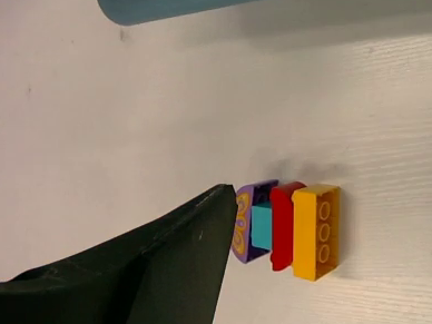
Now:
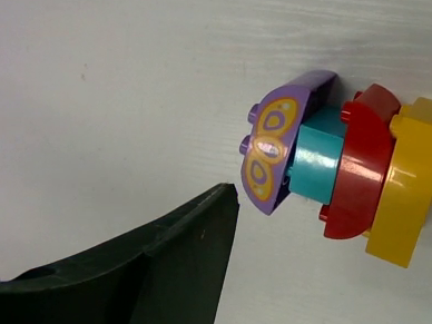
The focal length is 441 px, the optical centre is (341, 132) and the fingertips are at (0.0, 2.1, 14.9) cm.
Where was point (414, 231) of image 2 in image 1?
[312, 255]
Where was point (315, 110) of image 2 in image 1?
[264, 200]
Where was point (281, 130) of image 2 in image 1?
[243, 211]
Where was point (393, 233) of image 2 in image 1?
[303, 259]
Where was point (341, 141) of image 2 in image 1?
[271, 211]
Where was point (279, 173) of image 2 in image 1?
[246, 236]
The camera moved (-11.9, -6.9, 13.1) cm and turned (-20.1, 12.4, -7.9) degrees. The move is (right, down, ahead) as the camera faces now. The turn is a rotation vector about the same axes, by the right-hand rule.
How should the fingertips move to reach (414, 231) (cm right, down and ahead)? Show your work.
Same point in image 1: (312, 255)
Lens distortion: small
With the camera's turn undone = (312, 255) rotated by (20.1, -12.4, 7.9) degrees = (209, 87)
Disparity in x = 209 − 414 = -205 px
Pixels from centre = 209 − 341 = -132 px
Depth = (focal length × move right − pixels from centre × move ahead) / disparity = (441 × (-11.9) − (-132) × 13.1) / (-205) = (-5247.9 − (-1729.2)) / (-205) = -3518.7 / (-205) = 17.2 cm
Right of the camera = (x − centre x) × depth / focal length = (414 − 341) × 17.2 / 441 = 2.8 cm
Down from the camera = (y − centre y) × depth / focal length = (231 − 132) × 17.2 / 441 = 3.9 cm
From the fingertips = (right, down, depth) − fingertips = (2.8, 3.9, 17.2) − (0.0, 2.1, 14.9) = (2.8, 1.8, 2.3) cm
Would the fingertips close on that exact spot? no
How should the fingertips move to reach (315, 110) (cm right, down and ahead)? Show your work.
Same point in image 1: (264, 200)
Lens distortion: small
With the camera's turn undone = (264, 200) rotated by (20.1, -12.4, 7.9) degrees = (159, 23)
Disparity in x = 159 − 315 = -156 px
Pixels from centre = 159 − 341 = -182 px
Depth = (focal length × move right − pixels from centre × move ahead) / disparity = (441 × (-11.9) − (-182) × 13.1) / (-156) = (-5247.9 − (-2384.2)) / (-156) = -2863.7 / (-156) = 18.4 cm
Right of the camera = (x − centre x) × depth / focal length = (315 − 341) × 18.4 / 441 = -1.1 cm
Down from the camera = (y − centre y) × depth / focal length = (110 − 132) × 18.4 / 441 = -0.9 cm
From the fingertips = (right, down, depth) − fingertips = (-1.1, -0.9, 18.4) − (0.0, 2.1, 14.9) = (-1.1, -3.0, 3.5) cm
Would the fingertips close on that exact spot? no
